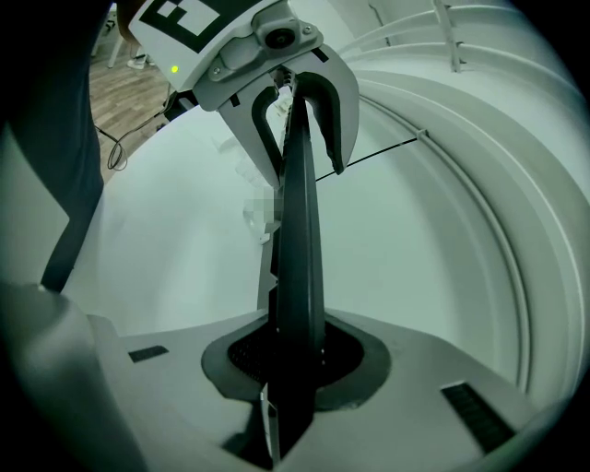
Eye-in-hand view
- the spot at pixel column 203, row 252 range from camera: 38.6 centimeters
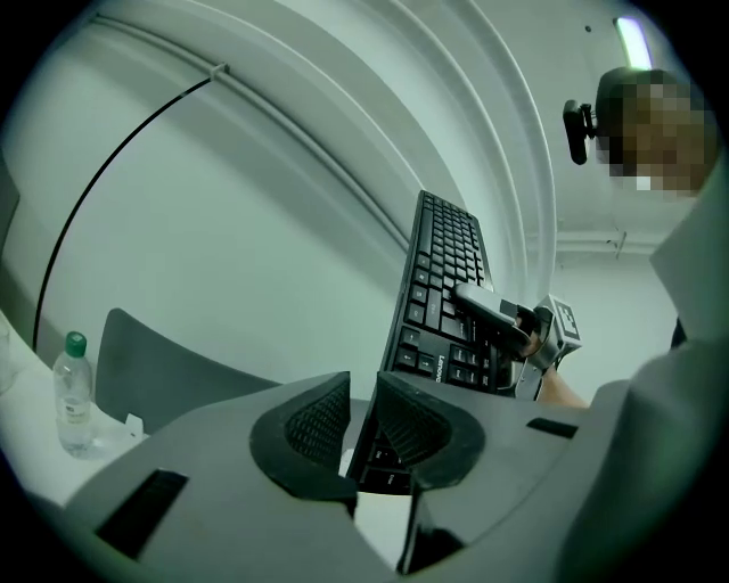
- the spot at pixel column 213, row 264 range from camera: 43.7 centimeters
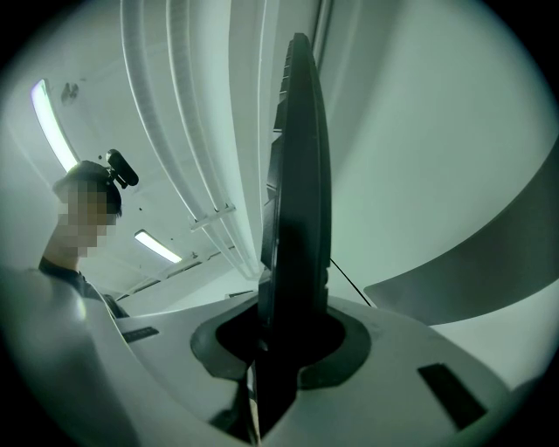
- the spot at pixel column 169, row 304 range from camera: 259.6 centimeters
